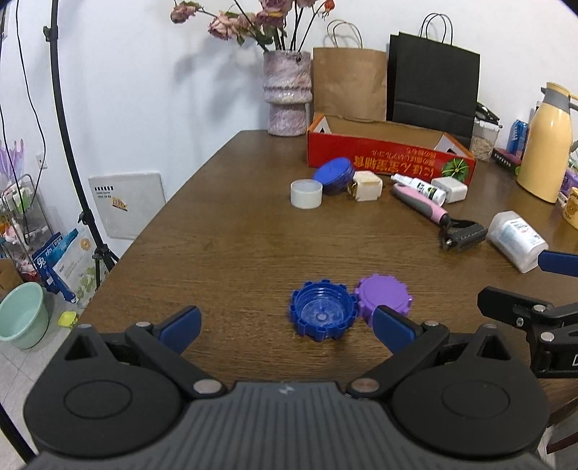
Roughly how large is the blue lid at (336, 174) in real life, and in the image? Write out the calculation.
Actual size ≈ 5.4 cm
Edges: (322, 185), (352, 163)
Size in the image = √((352 - 322)² + (185 - 163)²) = 37 px
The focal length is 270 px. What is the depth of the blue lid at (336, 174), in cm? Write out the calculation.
Depth = focal length · actual size / size in the image = 270 · 5.4 / 37 = 39.4 cm
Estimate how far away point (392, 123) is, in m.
0.588
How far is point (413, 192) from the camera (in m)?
0.369
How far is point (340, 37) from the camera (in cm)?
58.6
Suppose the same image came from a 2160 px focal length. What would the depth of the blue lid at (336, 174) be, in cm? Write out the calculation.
Depth = focal length · actual size / size in the image = 2160 · 5.4 / 37 = 315.2 cm
